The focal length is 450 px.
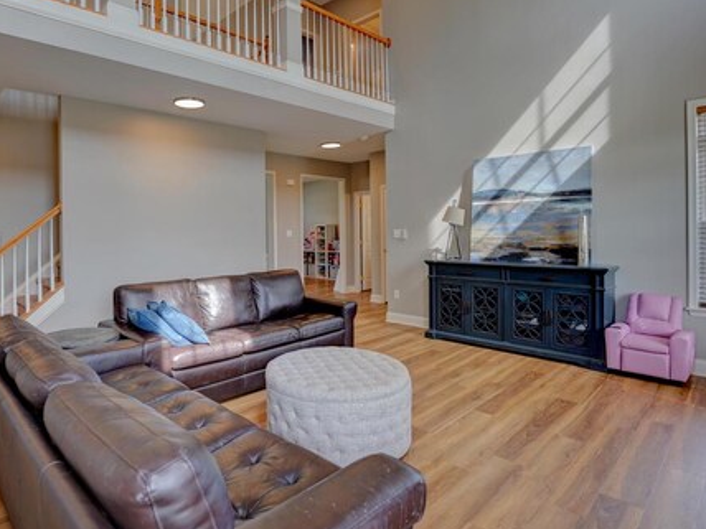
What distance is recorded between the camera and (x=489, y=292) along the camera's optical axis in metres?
4.91

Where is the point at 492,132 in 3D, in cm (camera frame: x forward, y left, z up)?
(517, -151, 150)

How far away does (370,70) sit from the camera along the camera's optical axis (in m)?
5.75

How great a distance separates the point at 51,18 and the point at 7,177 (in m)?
2.63

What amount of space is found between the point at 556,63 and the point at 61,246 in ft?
17.1

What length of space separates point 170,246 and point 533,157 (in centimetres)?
398

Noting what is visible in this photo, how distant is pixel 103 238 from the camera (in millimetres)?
4088

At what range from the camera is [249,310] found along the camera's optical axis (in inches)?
159

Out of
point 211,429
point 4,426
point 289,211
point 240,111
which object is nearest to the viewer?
point 4,426

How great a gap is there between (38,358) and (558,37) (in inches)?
207

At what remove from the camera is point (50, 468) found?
1.03m

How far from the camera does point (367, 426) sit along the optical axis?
7.80 feet

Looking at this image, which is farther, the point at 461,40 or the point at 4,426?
the point at 461,40

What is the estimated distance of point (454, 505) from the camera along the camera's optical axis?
87.2 inches

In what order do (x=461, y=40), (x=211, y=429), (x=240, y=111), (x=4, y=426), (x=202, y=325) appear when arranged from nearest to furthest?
(x=4, y=426), (x=211, y=429), (x=202, y=325), (x=240, y=111), (x=461, y=40)

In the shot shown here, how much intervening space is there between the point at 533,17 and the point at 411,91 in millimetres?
1489

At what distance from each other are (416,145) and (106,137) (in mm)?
3645

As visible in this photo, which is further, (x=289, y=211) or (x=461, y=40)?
(x=289, y=211)

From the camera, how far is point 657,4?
422cm

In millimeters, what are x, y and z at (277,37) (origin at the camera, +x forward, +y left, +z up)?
(4342, 785, 2344)

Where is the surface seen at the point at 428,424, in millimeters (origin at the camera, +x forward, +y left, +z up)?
(3026, -443, -1002)

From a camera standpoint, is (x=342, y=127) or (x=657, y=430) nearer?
(x=657, y=430)

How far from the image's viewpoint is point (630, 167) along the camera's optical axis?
14.6 feet
